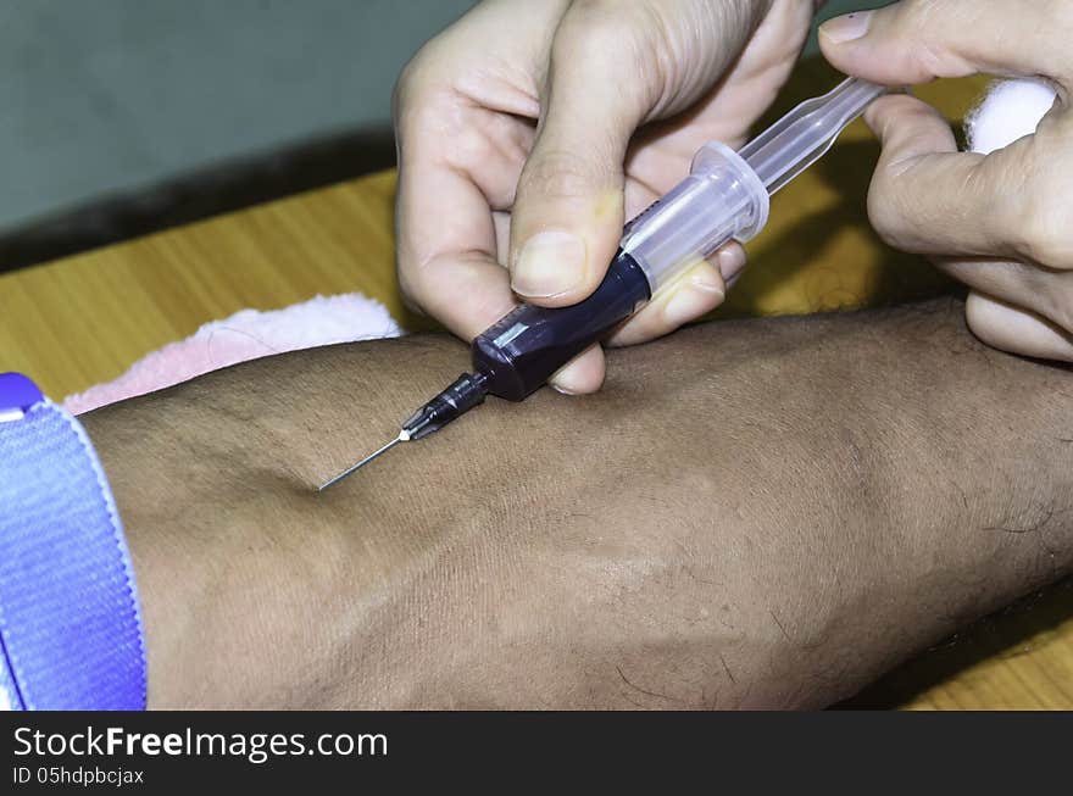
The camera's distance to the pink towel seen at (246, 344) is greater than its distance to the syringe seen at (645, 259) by 0.092m.
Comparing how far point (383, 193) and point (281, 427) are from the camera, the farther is point (383, 193).
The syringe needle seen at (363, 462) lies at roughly 0.414m from the camera.
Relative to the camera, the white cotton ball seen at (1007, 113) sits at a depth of 0.435m.
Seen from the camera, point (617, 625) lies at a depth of 0.408m.
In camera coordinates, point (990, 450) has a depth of 0.455m.
